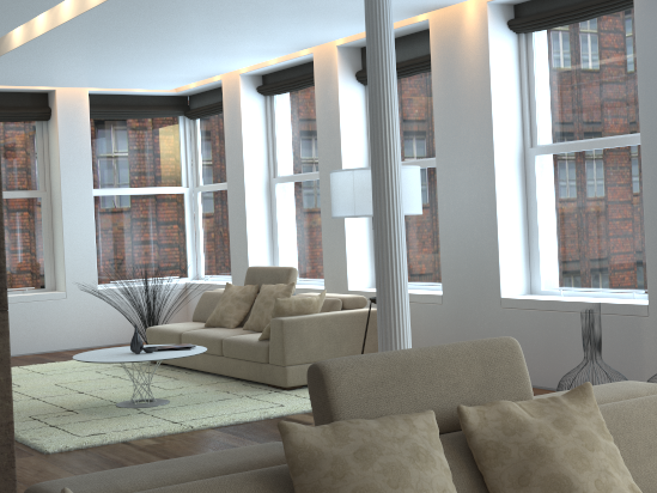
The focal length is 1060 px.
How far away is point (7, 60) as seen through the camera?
9.77 meters

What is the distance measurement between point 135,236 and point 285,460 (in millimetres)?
10188

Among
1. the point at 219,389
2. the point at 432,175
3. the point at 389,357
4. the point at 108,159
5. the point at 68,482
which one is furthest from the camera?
the point at 108,159

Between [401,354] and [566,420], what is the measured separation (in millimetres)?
535

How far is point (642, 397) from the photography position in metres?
3.71

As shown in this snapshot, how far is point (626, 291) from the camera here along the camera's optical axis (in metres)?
7.81

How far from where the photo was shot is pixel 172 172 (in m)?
13.2

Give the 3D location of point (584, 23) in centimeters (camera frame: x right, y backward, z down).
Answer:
(192, -809, -168)

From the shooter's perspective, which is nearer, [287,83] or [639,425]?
[639,425]

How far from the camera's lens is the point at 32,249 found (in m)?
12.1

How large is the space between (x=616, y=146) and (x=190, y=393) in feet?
12.3

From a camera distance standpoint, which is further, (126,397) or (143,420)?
(126,397)

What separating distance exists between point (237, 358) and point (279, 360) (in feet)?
2.21

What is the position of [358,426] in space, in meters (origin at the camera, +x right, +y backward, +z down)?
(0.08, -2.89, 0.49)

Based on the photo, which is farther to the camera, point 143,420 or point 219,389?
point 219,389

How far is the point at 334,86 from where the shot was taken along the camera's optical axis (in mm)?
10136

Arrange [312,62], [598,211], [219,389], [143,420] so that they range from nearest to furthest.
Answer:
[143,420] → [598,211] → [219,389] → [312,62]

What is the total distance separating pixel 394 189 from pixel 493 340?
2.40 m

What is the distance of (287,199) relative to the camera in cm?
1153

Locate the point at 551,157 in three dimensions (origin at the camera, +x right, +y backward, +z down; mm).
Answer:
(1730, -8397, -697)

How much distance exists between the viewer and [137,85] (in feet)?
39.3

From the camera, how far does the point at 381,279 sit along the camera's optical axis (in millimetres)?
5763

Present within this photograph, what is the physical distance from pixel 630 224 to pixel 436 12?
2449mm
